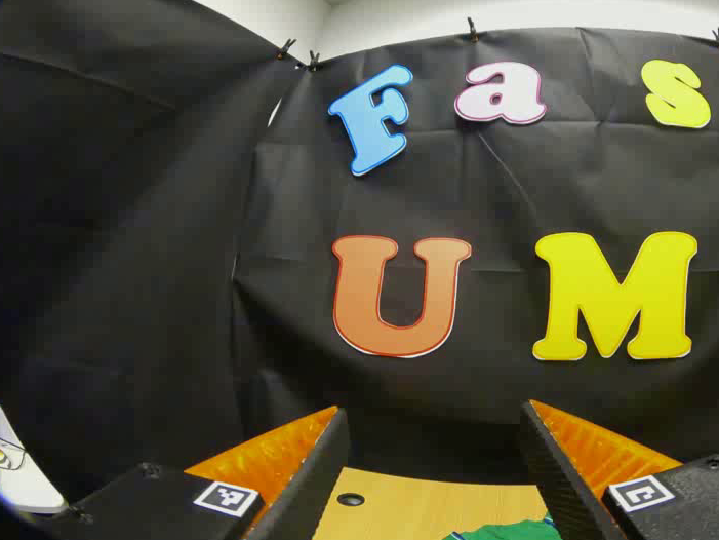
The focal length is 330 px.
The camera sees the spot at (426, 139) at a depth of 67.3 cm.
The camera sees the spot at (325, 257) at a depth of 74.8 cm.
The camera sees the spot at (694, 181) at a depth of 37.0 cm.
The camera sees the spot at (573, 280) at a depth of 51.1 cm.
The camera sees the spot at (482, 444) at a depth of 56.2 cm.
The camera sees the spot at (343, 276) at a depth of 71.8 cm.
